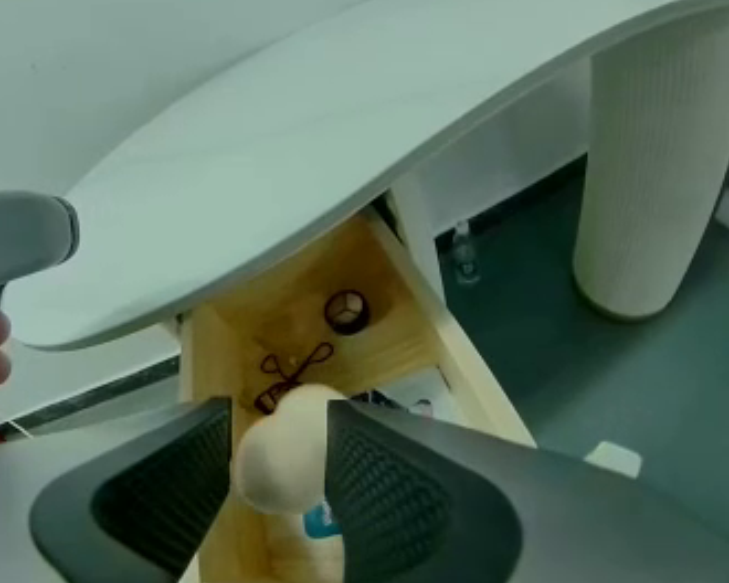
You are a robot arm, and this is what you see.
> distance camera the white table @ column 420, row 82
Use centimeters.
18.4
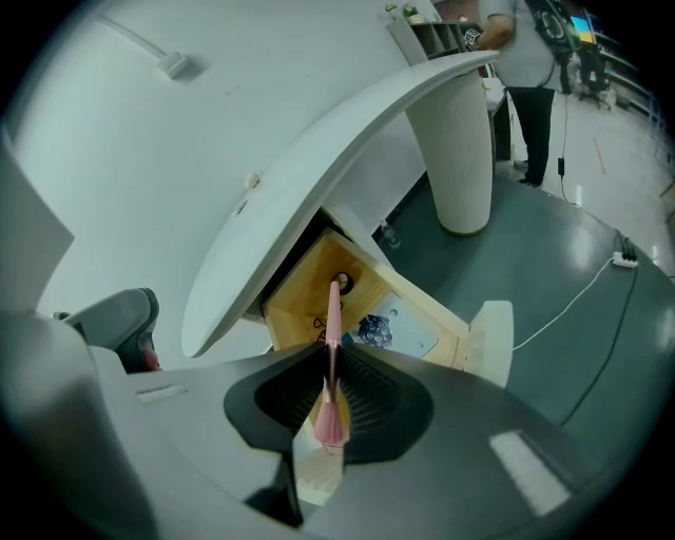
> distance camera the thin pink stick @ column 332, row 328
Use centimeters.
11.6
